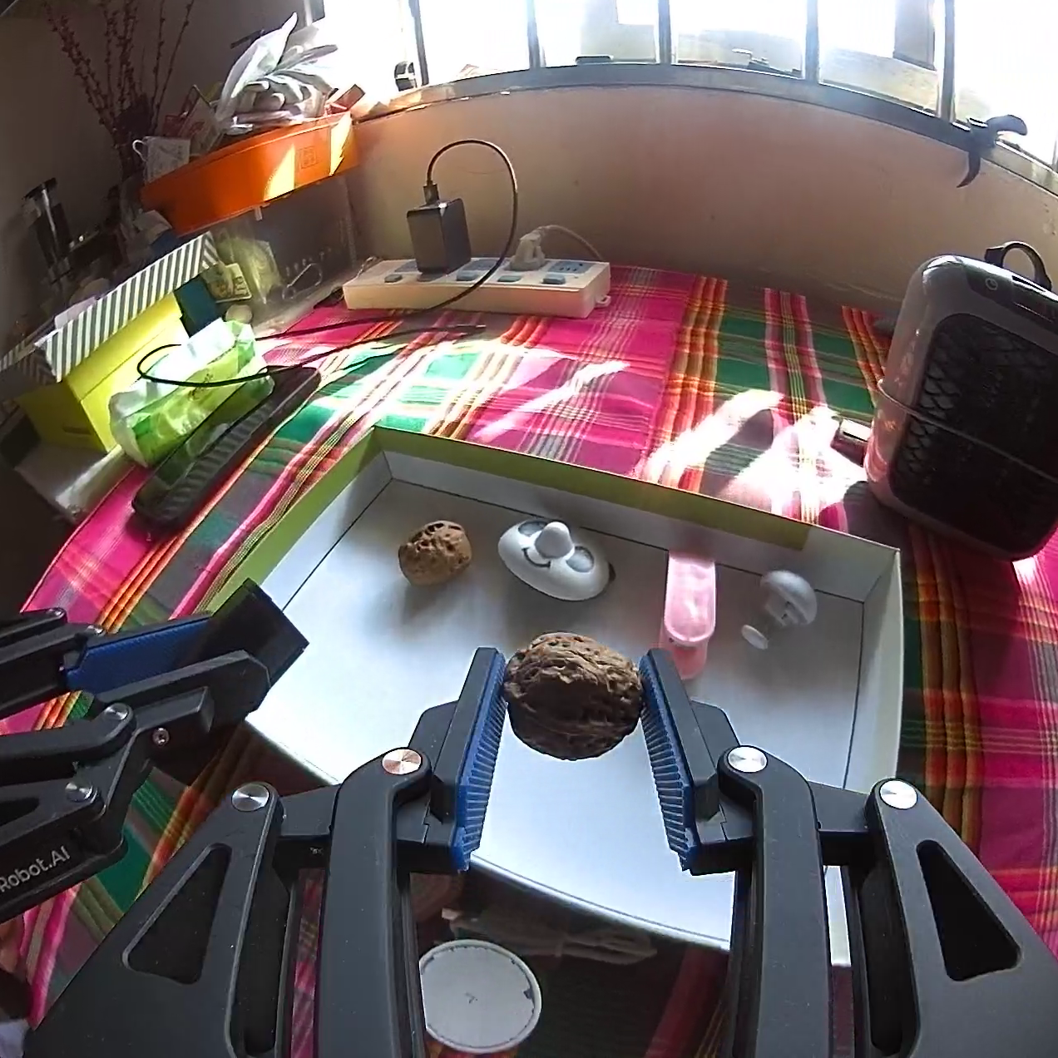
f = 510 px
If a visual-servo error is the pink clip's pixel position minus the brown walnut's, does the x part of that error point right or left?
Right.
Filling the blank in 'the pink clip is to the ___ of the brown walnut', which word makes it true, left or right?
Right.
